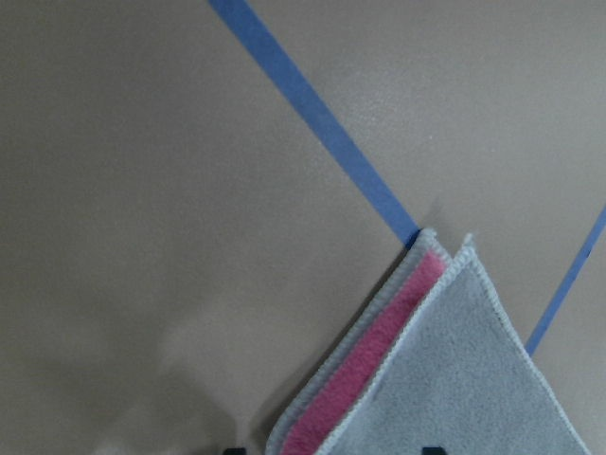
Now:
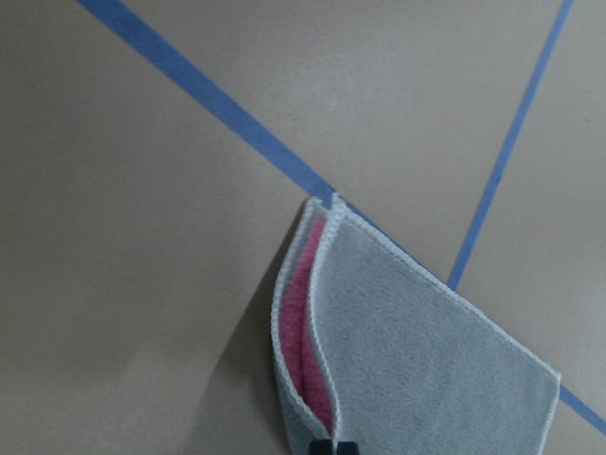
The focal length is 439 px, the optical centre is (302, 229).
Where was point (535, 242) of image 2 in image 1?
out of view
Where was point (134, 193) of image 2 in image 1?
[255, 231]
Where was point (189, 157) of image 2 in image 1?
[314, 201]
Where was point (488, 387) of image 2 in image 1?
out of view
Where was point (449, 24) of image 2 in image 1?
[586, 97]
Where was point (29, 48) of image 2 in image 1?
[189, 64]
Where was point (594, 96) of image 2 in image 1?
out of view
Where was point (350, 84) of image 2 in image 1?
[481, 147]
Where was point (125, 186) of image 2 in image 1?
[248, 222]
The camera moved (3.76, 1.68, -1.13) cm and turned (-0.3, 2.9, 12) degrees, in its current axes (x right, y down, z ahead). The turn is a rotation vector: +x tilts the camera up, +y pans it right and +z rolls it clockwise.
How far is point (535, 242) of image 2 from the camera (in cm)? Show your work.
Match in image 1: out of view, so can't triangulate
Depth by eye ≈ 31.0 cm
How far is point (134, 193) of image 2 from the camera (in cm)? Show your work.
Match in image 1: (255, 231)
Lens distortion: small
Without the rotation = (255, 231) rotated by (0.3, -2.9, -12) degrees = (234, 241)
Parallax in x = 234 - 134 = 100 px
Pixels from centre = 234 - 302 = -68 px
Depth = (focal length * move right - pixels from centre * move ahead) / parallax = (439 * 3.76 - (-68) * (-1.13)) / 100 = (1650.64 - 76.84) / 100 = 1573.8 / 100 = 15.7 cm
